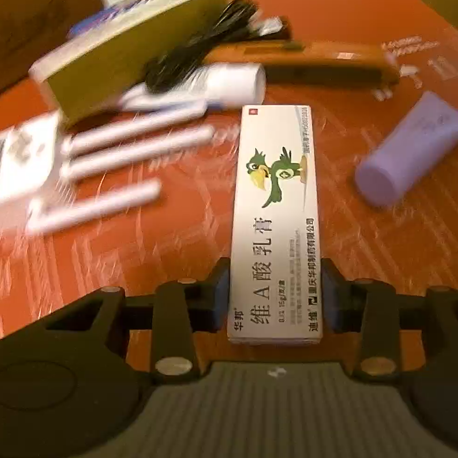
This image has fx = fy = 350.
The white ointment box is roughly 39 mm across.
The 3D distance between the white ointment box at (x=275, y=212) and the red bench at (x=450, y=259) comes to 102 mm.
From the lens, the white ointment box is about 158 mm away.
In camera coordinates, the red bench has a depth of 173 mm.
